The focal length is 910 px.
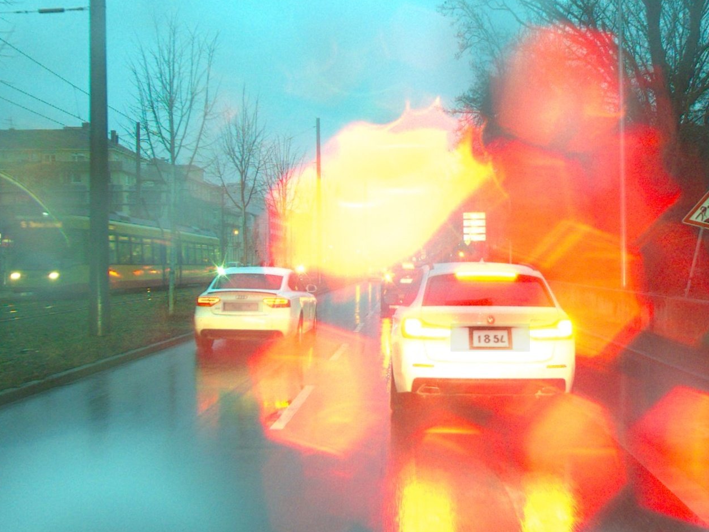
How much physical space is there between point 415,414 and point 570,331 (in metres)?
1.56

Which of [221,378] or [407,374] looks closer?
[407,374]

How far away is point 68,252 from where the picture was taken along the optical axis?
35297 millimetres

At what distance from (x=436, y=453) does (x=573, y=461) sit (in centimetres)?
123

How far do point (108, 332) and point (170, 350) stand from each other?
2676mm

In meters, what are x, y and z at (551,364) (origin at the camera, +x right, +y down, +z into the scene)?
(1.76, 0.84, 8.06)

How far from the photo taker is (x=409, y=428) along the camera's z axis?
8.00 m

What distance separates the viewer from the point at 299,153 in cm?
4202

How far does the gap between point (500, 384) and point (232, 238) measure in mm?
7733

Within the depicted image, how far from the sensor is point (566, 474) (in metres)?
7.92

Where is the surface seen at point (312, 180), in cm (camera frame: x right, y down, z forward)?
(-234, -465, 5211)

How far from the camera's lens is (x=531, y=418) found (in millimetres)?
8022

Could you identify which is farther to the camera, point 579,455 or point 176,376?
point 176,376

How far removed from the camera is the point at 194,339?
14.8 metres

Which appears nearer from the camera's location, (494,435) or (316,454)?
(316,454)

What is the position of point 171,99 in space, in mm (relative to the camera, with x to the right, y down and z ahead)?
(-4408, -3833, 22357)

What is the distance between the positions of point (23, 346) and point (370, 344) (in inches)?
380

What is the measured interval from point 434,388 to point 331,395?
918 mm

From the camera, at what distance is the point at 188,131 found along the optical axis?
22.2 meters

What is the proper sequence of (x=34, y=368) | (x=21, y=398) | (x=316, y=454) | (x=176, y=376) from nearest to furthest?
1. (x=316, y=454)
2. (x=21, y=398)
3. (x=34, y=368)
4. (x=176, y=376)

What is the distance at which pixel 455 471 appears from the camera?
7958 millimetres

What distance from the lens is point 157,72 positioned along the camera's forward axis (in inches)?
870

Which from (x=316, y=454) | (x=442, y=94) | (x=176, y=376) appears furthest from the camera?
(x=442, y=94)
